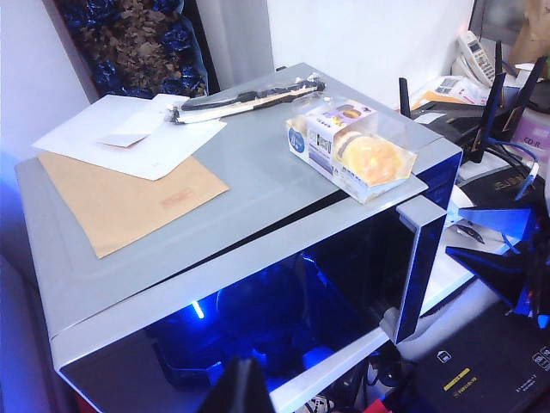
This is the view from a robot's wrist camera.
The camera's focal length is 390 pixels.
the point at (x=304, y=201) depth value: 15.7 inches.
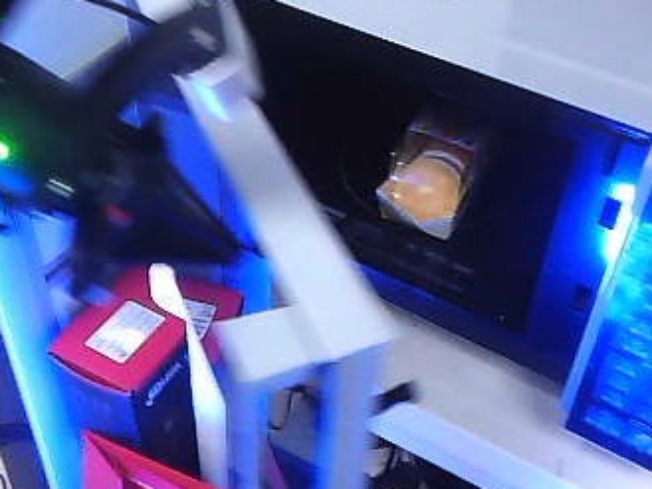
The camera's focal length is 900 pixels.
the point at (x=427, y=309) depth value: 28.1 inches.
